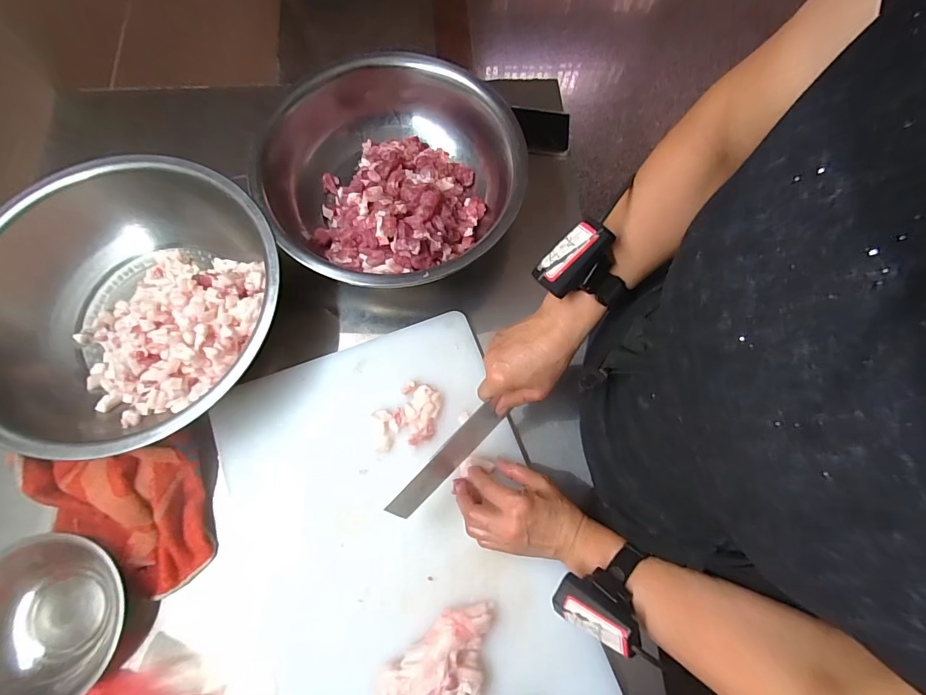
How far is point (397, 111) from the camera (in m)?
0.510
